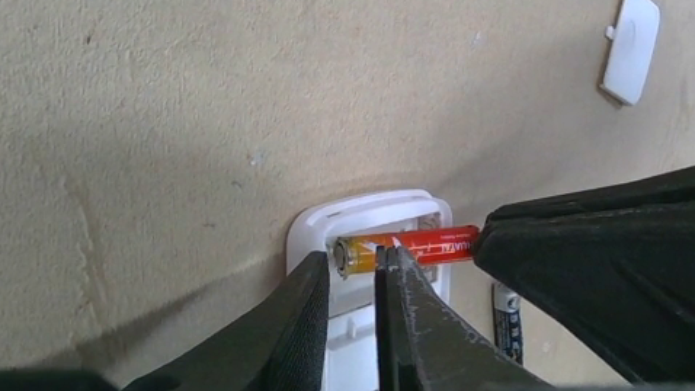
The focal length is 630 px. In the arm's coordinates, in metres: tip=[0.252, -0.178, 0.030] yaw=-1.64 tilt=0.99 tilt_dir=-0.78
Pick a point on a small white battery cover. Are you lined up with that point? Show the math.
Small white battery cover: at (630, 45)
Spot straight below the gripper: (307, 239)
Offset right in the picture ≈ 0.186 m
Offset up in the picture ≈ 0.053 m
Picture right, in the arm's axes = (cos(yaw), sin(yaw)) = (cos(-1.64), sin(-1.64)) = (-0.069, -0.998)
Picture up, in the arm's axes = (-sin(yaw), cos(yaw)) = (0.998, -0.069)
Move = offset right × picture right + offset up × picture up = 0.186 × (-0.069, -0.998) + 0.053 × (0.998, -0.069) = (0.040, -0.189) m
New position = tip + move = (0.252, -0.178) + (0.040, -0.189) = (0.292, -0.367) m
Distance to move = √(0.040² + (-0.189)²) = 0.193 m
Lined up (within 0.02 m)? 0.193 ≥ 0.02, so no
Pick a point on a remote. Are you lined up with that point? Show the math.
Remote: at (352, 368)
Spot straight below the gripper: (307, 239)
Offset right in the picture ≈ 0.005 m
Offset up in the picture ≈ -0.035 m
Picture right, in the arm's axes = (cos(yaw), sin(yaw)) = (cos(-1.64), sin(-1.64)) = (-0.069, -0.998)
Picture up, in the arm's axes = (-sin(yaw), cos(yaw)) = (0.998, -0.069)
Move = offset right × picture right + offset up × picture up = 0.005 × (-0.069, -0.998) + (-0.035) × (0.998, -0.069) = (-0.035, -0.003) m
New position = tip + move = (0.252, -0.178) + (-0.035, -0.003) = (0.217, -0.181) m
Distance to move = √((-0.035)² + (-0.003)²) = 0.035 m
Lined up (within 0.02 m)? 0.035 ≥ 0.02, so no
